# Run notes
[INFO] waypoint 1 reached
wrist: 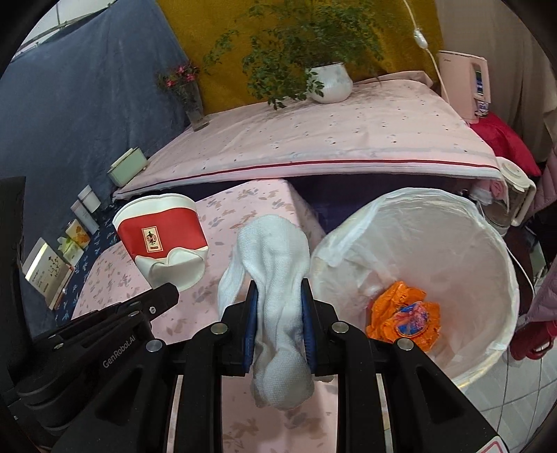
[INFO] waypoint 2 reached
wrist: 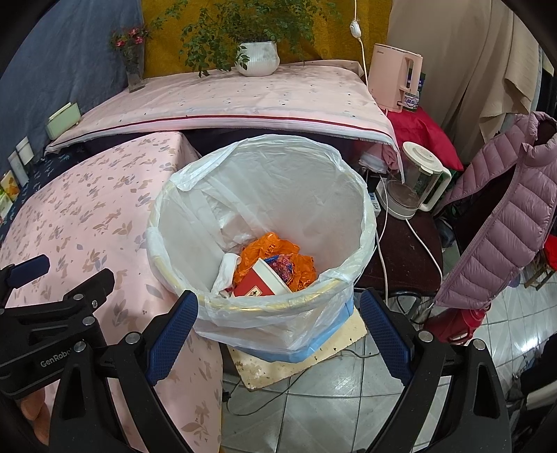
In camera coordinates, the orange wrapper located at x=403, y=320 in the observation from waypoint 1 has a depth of 0.284 m.
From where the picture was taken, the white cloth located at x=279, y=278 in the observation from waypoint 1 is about 0.107 m away.
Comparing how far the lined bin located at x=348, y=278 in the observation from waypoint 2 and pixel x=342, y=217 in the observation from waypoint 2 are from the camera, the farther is pixel x=342, y=217 in the observation from waypoint 2.
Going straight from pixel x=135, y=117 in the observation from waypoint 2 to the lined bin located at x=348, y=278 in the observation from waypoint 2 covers 0.579 m.
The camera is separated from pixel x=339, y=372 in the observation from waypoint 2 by 0.724 m.
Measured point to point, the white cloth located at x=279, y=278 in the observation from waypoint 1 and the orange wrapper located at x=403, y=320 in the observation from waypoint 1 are 0.290 m apart.
